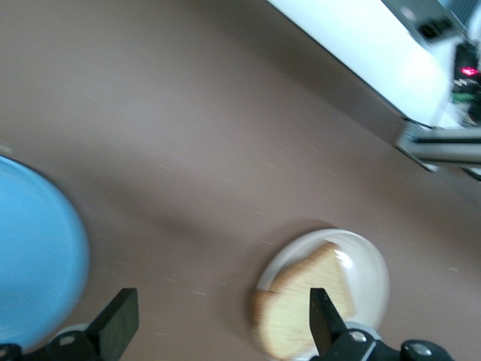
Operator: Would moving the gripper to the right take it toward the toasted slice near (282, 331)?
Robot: Yep
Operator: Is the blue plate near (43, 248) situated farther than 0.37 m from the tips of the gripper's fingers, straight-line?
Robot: Nope
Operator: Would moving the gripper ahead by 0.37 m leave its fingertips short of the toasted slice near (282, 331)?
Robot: Nope
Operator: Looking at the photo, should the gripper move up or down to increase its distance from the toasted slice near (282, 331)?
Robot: Up
